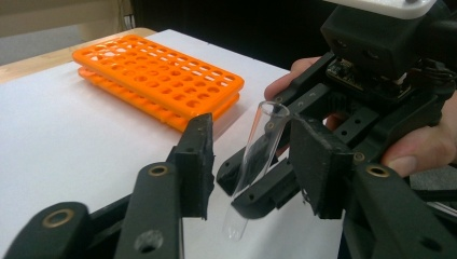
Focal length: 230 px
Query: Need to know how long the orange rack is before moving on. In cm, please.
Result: 24.5 cm
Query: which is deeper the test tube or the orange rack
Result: The orange rack
